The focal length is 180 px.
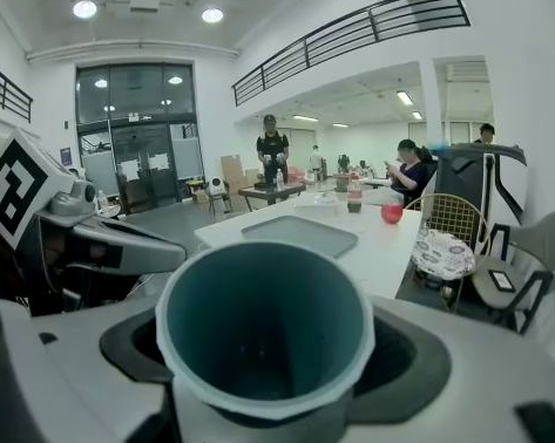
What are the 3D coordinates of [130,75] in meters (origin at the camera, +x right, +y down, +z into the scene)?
(-4.174, -4.183, 3.138)

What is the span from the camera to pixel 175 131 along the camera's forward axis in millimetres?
4554

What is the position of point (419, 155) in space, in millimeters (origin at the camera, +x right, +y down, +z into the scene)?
(1476, -654, 1501)

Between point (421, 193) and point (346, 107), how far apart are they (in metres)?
4.259

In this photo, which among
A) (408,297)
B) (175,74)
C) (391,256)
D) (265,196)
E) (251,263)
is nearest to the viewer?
(251,263)

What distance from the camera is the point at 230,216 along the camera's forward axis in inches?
137.44

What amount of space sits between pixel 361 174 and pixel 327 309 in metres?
5.265

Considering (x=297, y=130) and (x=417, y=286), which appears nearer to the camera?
(x=417, y=286)

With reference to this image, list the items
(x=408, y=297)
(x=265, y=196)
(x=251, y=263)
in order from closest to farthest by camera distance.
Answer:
(x=251, y=263)
(x=408, y=297)
(x=265, y=196)

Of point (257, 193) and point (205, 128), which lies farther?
point (205, 128)

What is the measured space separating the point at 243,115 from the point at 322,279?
6118mm

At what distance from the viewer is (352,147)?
5.666 m

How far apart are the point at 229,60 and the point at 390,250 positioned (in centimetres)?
727.1

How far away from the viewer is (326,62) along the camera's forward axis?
2619 millimetres

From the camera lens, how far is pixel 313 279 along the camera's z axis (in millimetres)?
86

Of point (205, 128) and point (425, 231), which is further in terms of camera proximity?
point (205, 128)

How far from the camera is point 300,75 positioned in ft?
10.306

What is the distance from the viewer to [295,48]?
10.038 ft

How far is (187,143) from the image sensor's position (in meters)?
4.875

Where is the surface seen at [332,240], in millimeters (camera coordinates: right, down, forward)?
(164, 58, 520)

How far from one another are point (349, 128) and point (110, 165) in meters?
7.585

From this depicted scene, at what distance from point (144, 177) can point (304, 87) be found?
4.894 m

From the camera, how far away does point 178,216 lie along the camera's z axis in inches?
150.07
